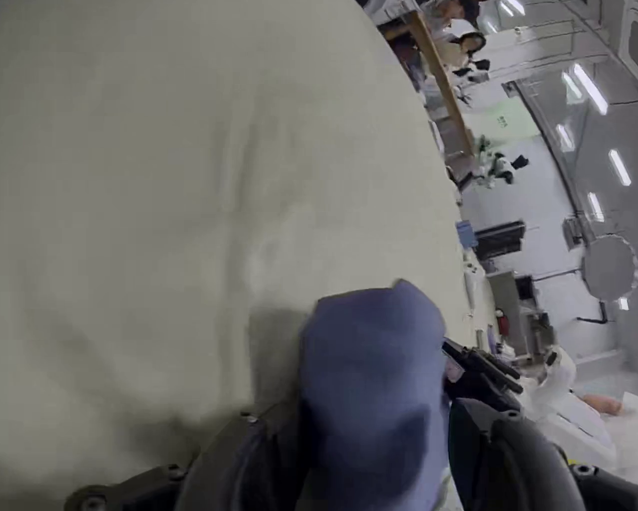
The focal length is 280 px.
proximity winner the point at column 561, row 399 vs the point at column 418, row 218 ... The point at column 561, row 399
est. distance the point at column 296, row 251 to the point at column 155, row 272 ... 7.9cm
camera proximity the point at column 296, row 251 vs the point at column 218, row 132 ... The point at column 218, row 132
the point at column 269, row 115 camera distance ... 16.2cm
